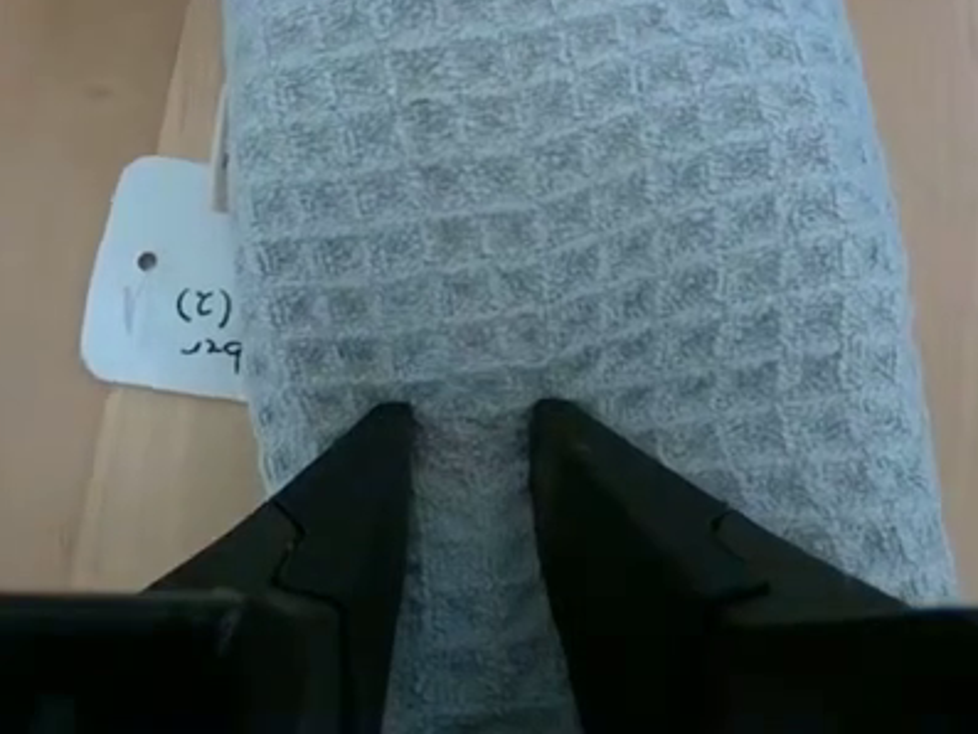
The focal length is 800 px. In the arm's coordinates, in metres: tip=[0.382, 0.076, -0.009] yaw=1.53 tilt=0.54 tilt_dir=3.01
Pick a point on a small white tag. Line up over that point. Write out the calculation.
Small white tag: pixel (173, 311)
Where the gripper would land: (470, 438)
Offset right in the image ≈ -0.041 m
Offset up in the image ≈ 0.017 m
Image right, in the arm's axes = (cos(yaw), sin(yaw)) = (cos(1.53), sin(1.53)) = (0.041, 0.999)
Image up, in the arm's axes = (-sin(yaw), cos(yaw)) = (-0.999, 0.041)
Move = offset right * image right + offset up * image up = -0.041 * (0.041, 0.999) + 0.017 * (-0.999, 0.041) = (-0.019, -0.040) m
New position = tip + move = (0.382, 0.076) + (-0.019, -0.040) = (0.363, 0.036) m
Distance to move = sqrt((-0.019)^2 + (-0.040)^2) = 0.044 m
Lined up to begin with (within 0.02 m)? 0.044 >= 0.02, so no
